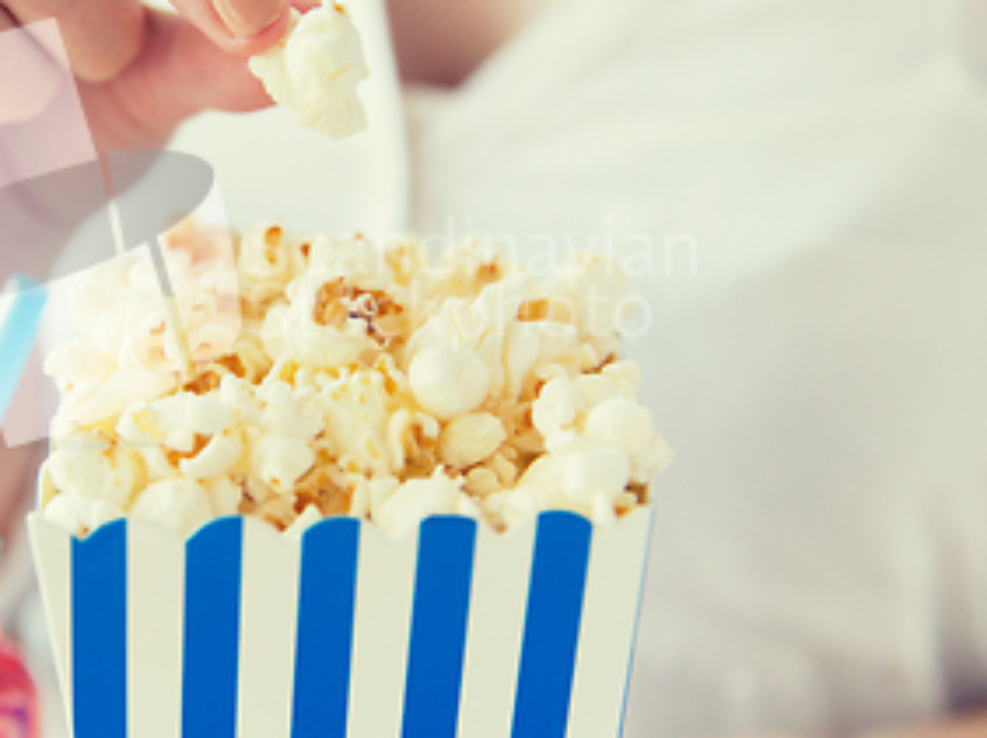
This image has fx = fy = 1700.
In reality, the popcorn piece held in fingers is 0.020 meters wide.
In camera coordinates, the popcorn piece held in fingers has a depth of 0.273 meters.
